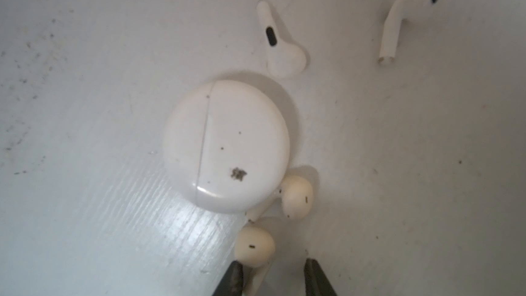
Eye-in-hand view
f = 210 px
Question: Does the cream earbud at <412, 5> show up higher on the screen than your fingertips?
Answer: Yes.

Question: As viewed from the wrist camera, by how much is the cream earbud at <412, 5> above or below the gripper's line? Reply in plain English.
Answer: The end-effector-frame vertical offset from the gripper line to the cream earbud at <412, 5> comes out to 0.101 metres up.

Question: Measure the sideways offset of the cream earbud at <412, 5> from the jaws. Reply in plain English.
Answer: Measured sideways from the fingers, the position of the cream earbud at <412, 5> is 0.057 metres to the right.

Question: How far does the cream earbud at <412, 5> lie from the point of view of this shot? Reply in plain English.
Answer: The cream earbud at <412, 5> has a depth from the camera of 0.084 metres.

